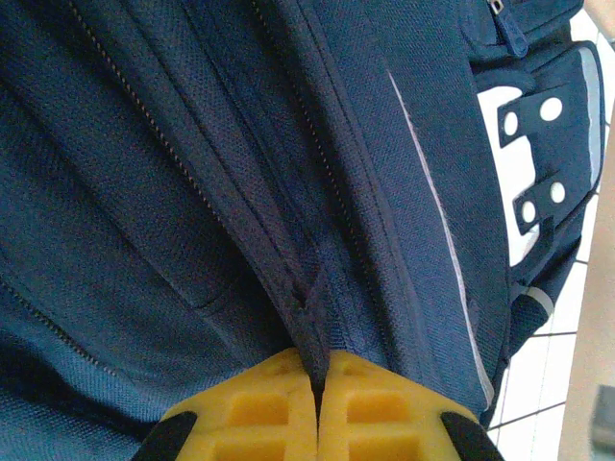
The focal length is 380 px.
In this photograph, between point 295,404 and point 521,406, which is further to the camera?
point 521,406

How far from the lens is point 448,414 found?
0.207 ft

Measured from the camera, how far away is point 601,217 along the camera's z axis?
0.553 m

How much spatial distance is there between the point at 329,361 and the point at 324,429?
0.076ft

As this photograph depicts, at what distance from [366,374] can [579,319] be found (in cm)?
63.8

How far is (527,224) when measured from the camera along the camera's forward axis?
25.7cm

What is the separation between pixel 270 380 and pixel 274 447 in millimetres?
17

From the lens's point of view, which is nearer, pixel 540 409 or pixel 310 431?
pixel 310 431

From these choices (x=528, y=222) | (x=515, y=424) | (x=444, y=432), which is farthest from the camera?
(x=515, y=424)

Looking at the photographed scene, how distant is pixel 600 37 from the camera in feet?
1.581

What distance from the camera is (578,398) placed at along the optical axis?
56.4 cm

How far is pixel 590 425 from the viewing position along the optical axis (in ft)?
1.816

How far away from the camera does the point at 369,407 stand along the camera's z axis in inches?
2.84

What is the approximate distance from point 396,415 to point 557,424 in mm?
612

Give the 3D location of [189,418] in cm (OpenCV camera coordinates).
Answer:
(-1.9, 3.0, 6.2)

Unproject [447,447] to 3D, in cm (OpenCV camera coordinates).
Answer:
(2.1, 3.1, 5.5)

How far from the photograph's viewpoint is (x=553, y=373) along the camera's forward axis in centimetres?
49.9
